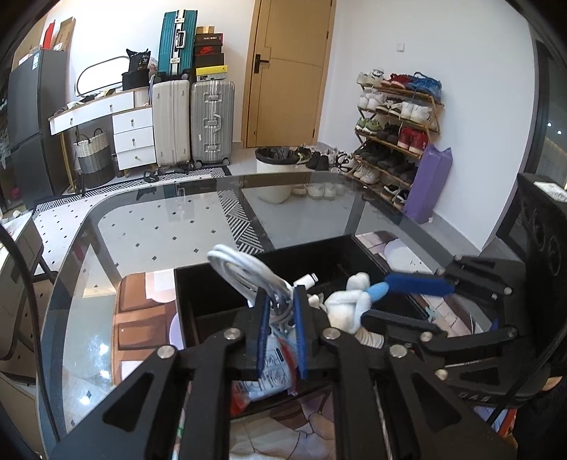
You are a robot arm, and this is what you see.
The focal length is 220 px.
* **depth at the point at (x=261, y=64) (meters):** 1.69
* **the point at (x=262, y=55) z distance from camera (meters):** 1.62
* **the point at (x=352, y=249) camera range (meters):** 0.21
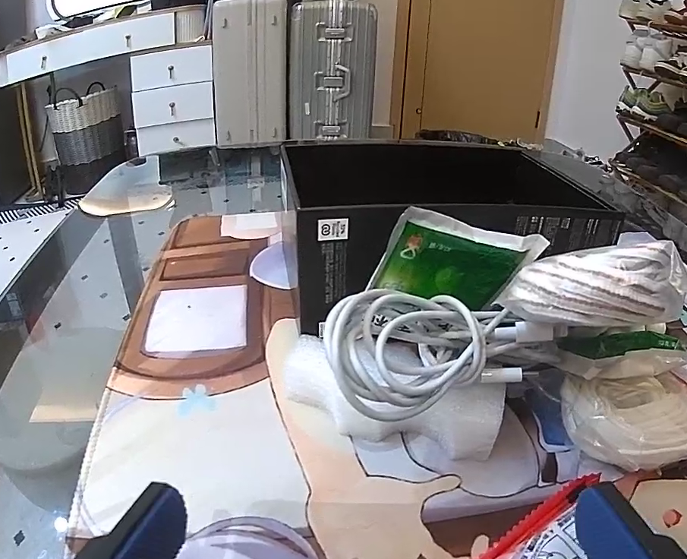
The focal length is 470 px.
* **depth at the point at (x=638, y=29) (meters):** 1.40
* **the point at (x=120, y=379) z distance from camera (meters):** 0.21
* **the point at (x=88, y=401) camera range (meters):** 0.19
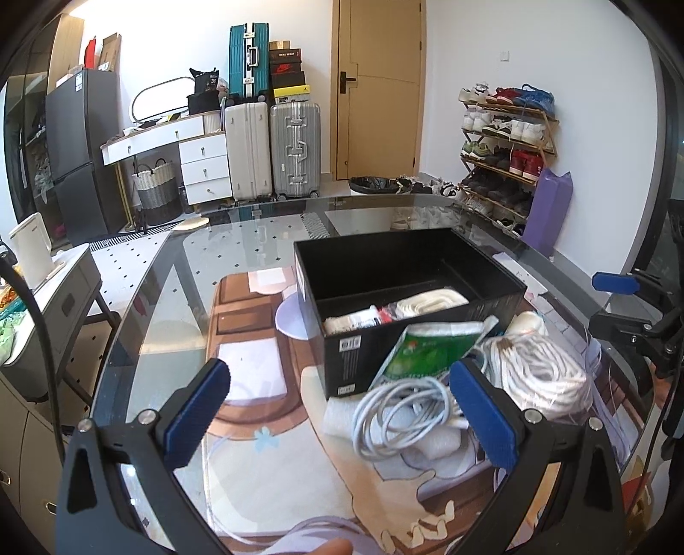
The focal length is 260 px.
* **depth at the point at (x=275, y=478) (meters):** 0.13
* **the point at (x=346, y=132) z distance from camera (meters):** 2.09
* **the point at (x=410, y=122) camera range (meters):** 2.16
